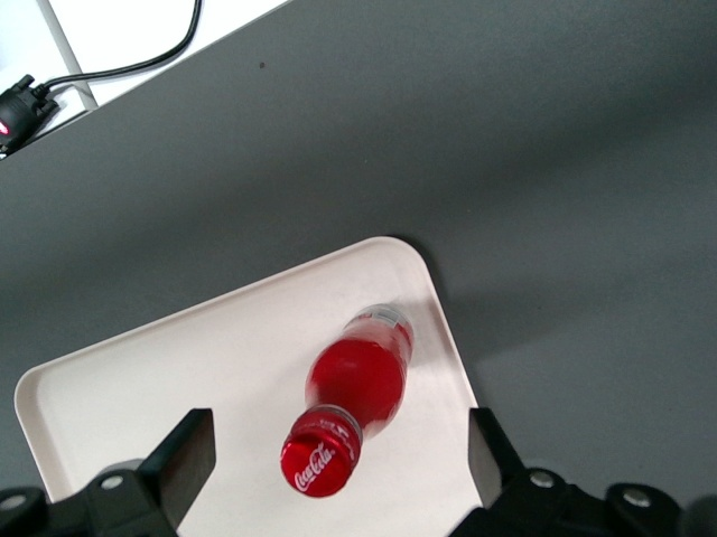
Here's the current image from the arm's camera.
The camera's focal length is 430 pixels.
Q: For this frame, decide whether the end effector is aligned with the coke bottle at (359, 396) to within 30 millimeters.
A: Yes
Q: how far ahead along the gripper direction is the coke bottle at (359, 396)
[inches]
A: That'd be 1.7 inches.
